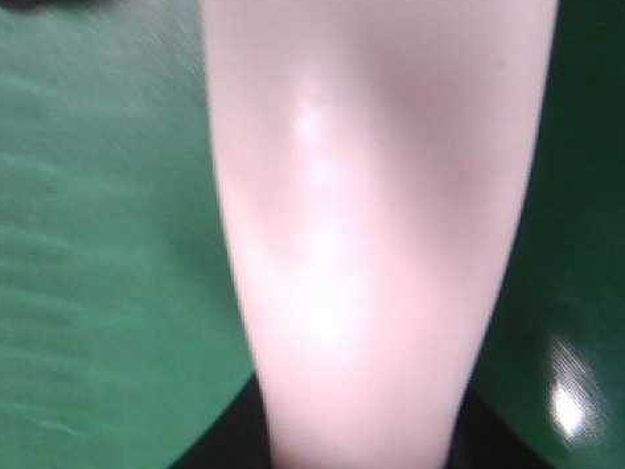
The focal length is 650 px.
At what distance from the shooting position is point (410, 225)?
75 millimetres

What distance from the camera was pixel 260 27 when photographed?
0.071 metres

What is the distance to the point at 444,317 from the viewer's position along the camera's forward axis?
81mm

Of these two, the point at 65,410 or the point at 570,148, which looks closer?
the point at 570,148

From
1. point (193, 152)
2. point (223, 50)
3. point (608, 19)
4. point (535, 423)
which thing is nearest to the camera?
point (223, 50)

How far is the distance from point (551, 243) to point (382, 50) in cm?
12.2

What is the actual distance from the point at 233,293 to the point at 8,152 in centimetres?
6.8

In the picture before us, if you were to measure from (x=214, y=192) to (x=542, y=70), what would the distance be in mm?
110

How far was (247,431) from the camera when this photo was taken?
8.8cm

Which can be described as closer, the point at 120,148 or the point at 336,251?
the point at 336,251

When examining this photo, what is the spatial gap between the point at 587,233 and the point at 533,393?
0.181 feet

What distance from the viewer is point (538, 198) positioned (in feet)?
0.548

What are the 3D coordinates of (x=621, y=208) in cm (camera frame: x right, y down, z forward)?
(8.1, -0.7, 16.7)

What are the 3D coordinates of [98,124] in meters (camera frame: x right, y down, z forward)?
(-0.053, -0.028, 0.169)

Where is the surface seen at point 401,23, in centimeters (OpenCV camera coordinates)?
(0.9, -2.2, 6.7)

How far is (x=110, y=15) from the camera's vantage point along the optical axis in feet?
0.515

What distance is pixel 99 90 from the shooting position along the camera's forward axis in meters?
0.165

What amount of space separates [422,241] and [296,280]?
0.016 m

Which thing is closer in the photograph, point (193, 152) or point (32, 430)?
point (193, 152)

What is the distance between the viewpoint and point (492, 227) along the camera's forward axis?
3.17 inches

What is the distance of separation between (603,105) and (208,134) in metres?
0.097

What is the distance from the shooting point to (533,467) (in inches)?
3.04

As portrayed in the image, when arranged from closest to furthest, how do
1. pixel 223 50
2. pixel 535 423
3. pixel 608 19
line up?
pixel 223 50, pixel 608 19, pixel 535 423
